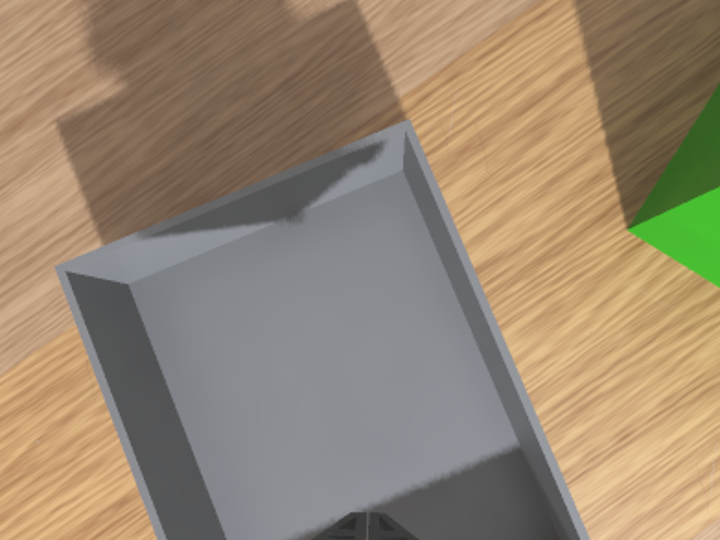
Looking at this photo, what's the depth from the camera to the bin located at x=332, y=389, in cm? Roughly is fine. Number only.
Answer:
24
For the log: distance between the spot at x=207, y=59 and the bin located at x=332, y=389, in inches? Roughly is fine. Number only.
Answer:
6
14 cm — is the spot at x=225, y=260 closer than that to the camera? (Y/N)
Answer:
N
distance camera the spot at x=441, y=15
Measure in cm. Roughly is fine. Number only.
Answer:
26
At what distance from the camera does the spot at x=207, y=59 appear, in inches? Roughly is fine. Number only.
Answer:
10
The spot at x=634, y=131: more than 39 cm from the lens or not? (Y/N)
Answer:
N
